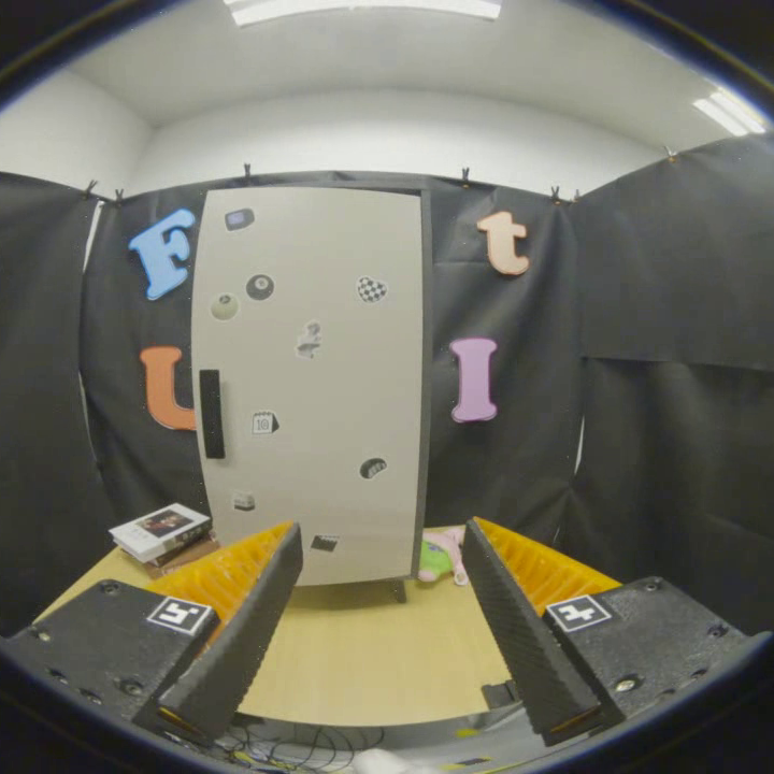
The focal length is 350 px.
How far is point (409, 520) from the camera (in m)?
0.62
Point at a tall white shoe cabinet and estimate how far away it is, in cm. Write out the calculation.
Pixel: (311, 376)
Edge pixels: (192, 387), (425, 387)
Span in pixels = 425 - 192 = 233 px
Real span ≈ 38.9 cm
Distance = focal length · real span / span in pixels = 350 · 38.9 / 233 = 58.4 cm
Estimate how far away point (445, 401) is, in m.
1.19
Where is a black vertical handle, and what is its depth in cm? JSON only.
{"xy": [211, 414], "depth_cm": 54.1}
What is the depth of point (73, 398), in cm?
92.6
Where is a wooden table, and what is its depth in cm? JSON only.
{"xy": [362, 656], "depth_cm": 48.8}
